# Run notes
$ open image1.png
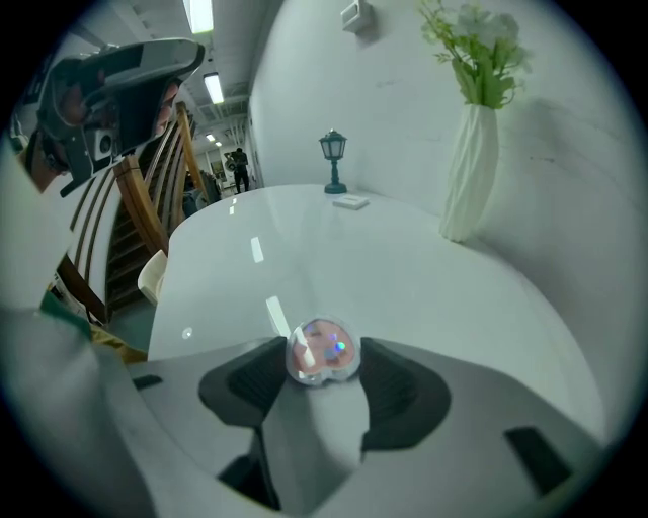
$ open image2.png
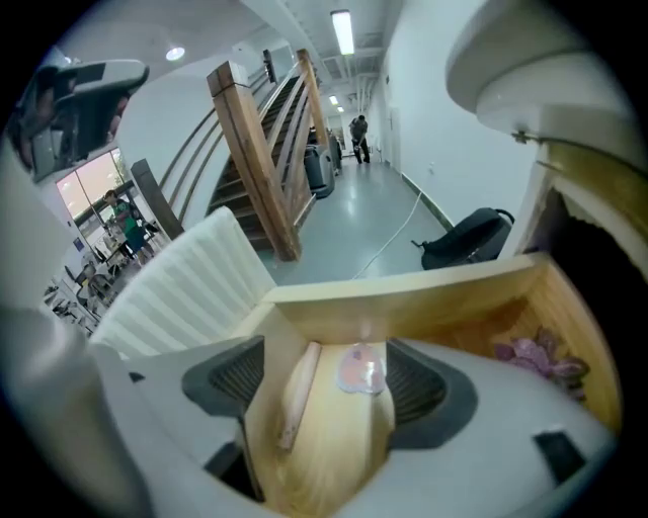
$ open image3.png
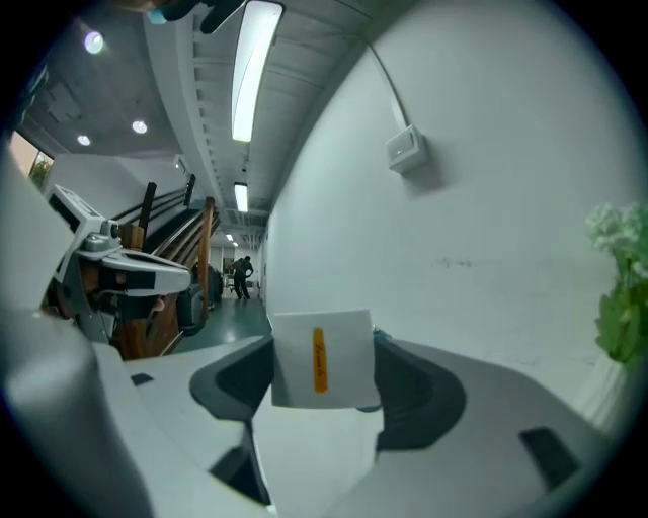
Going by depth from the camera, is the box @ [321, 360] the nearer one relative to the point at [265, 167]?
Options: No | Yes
Yes
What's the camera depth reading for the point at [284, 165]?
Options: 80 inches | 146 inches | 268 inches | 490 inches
80 inches
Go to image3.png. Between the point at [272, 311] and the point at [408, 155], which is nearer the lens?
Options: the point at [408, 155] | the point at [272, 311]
the point at [408, 155]
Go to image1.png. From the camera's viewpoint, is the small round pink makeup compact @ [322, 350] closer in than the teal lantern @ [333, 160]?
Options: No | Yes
Yes
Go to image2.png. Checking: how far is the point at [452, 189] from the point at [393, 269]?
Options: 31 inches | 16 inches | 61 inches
31 inches
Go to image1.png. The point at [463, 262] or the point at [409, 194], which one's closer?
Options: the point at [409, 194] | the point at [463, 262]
the point at [463, 262]
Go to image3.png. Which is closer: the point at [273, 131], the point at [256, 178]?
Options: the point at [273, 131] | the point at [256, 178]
the point at [273, 131]
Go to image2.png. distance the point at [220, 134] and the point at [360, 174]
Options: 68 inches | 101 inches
101 inches
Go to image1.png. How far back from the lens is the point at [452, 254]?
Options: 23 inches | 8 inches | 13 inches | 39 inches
8 inches
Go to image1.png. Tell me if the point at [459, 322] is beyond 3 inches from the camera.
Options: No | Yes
Yes
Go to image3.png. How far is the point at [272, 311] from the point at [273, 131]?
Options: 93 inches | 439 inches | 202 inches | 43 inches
93 inches
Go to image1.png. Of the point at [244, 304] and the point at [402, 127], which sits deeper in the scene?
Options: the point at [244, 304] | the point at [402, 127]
the point at [402, 127]
